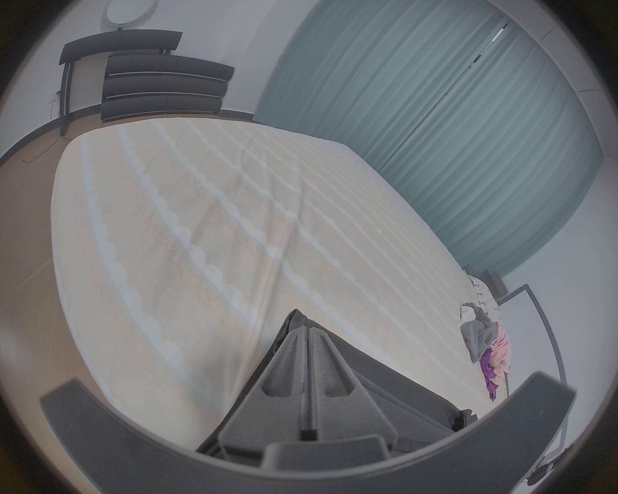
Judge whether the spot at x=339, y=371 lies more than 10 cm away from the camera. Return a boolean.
False

